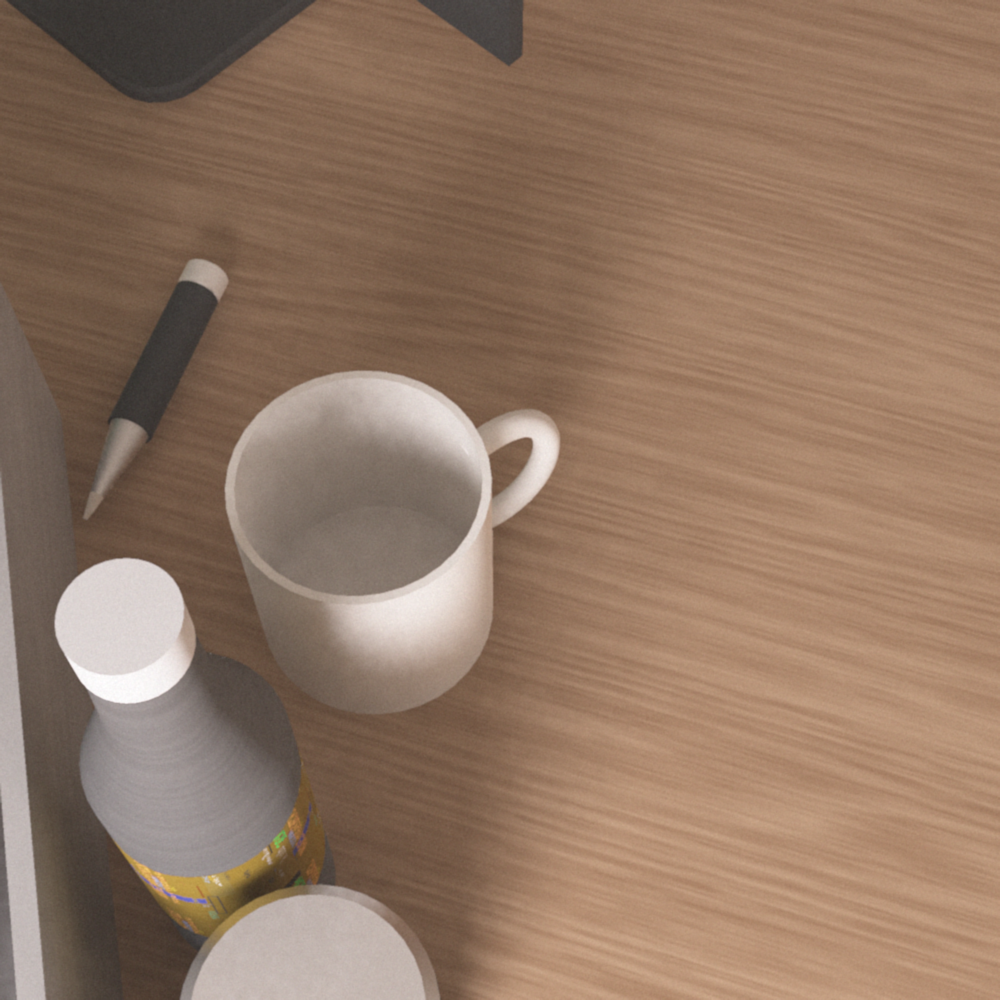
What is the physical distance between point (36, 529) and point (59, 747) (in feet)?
0.263

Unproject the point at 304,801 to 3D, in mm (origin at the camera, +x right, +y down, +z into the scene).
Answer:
(-59, 91, 503)

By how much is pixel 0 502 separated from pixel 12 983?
6.76 inches

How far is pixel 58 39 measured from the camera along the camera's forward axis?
0.775 metres

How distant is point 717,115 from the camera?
75.9 cm

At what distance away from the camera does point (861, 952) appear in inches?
22.94

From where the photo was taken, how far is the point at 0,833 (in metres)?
0.600

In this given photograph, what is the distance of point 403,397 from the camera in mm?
584

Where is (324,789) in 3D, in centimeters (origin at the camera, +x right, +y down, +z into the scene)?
(-6.4, 10.6, 61.1)

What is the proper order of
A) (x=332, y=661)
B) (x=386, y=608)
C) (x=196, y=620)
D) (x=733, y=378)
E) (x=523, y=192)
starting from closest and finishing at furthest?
(x=386, y=608)
(x=332, y=661)
(x=196, y=620)
(x=733, y=378)
(x=523, y=192)

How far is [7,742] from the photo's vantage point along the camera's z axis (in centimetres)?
49.3

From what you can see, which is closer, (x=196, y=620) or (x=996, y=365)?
(x=196, y=620)

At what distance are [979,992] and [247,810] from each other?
0.276m

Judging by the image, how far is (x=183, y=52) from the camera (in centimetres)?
76.4

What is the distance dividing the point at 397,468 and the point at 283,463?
49 mm

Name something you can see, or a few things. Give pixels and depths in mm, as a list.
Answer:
- bottle (186, 753): 433 mm
- mug (372, 526): 657 mm

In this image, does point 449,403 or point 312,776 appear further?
point 312,776

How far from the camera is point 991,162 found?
74.6 cm
